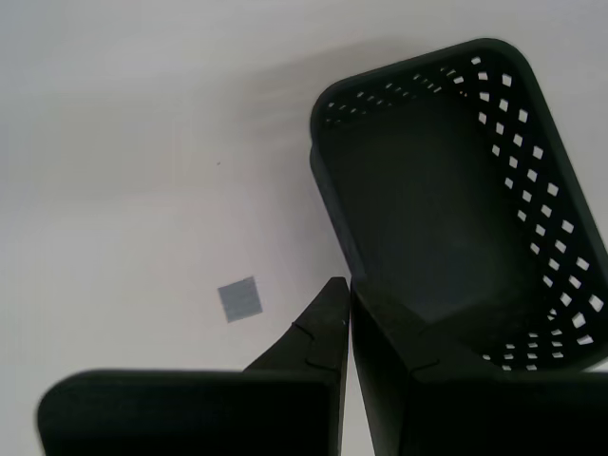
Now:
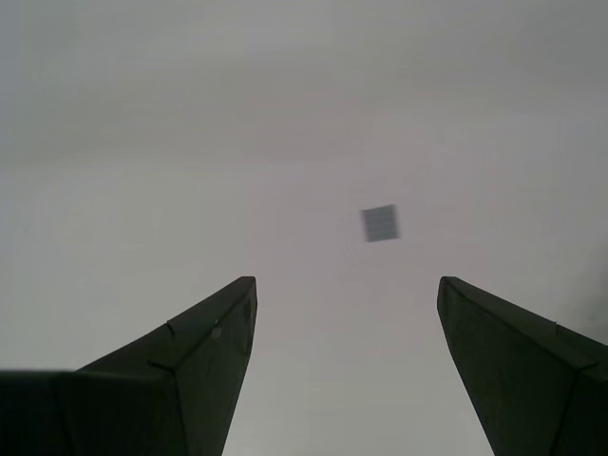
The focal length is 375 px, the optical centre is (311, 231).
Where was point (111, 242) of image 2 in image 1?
out of view
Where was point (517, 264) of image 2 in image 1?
hidden
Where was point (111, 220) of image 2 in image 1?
out of view
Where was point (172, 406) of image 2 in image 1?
on the gripper
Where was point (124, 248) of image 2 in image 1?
out of view
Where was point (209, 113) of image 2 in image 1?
[24, 194]
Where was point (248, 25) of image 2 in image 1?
[65, 84]
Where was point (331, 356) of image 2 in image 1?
hidden
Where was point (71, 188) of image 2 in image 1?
out of view
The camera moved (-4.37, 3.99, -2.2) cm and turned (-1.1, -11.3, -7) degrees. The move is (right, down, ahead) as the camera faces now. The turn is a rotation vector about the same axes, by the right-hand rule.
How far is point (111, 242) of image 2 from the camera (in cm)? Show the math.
Same point in image 1: out of view, so can't triangulate
Depth by eye ≈ 28.6 cm
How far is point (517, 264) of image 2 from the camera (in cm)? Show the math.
Same point in image 1: hidden, so can't triangulate
Depth by eye ≈ 28.5 cm
